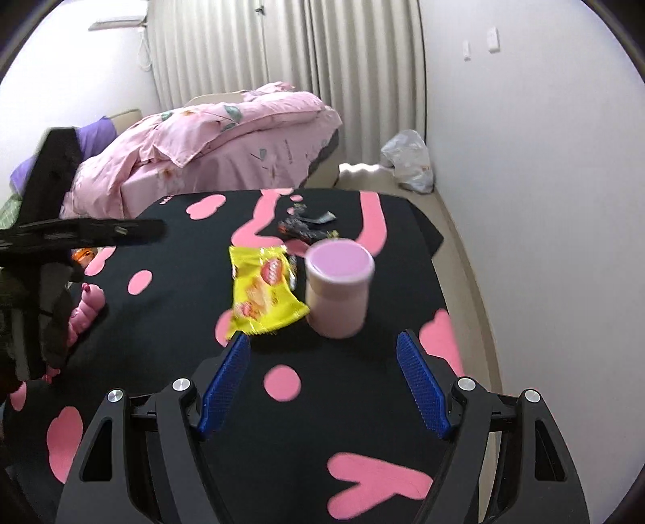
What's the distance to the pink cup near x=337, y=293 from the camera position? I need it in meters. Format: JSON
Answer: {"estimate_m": 0.172}
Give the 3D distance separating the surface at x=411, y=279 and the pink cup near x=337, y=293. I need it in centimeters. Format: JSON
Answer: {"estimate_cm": 12.1}
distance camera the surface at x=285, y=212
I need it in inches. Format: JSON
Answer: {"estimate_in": 14.5}
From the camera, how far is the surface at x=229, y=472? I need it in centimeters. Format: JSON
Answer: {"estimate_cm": 11.7}
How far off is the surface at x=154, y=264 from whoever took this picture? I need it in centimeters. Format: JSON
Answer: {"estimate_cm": 28.1}
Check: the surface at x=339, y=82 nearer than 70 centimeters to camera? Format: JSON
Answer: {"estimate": false}
